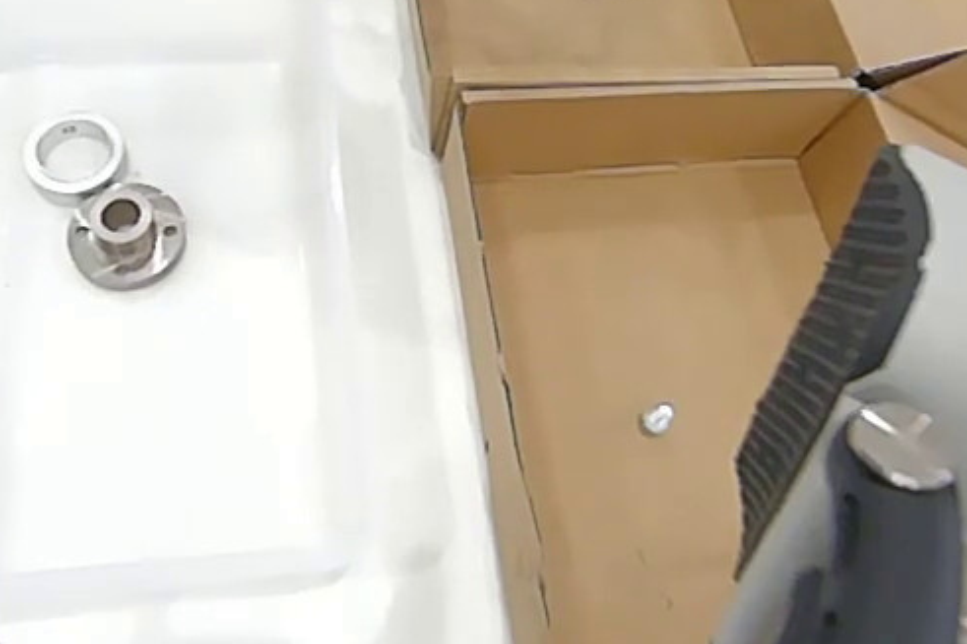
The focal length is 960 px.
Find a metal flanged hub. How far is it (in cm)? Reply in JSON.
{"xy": [130, 235], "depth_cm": 44.3}
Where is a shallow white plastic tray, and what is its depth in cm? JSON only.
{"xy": [166, 444], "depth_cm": 42.2}
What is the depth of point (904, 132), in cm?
48.0
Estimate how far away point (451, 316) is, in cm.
46.7
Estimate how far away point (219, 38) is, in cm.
53.6
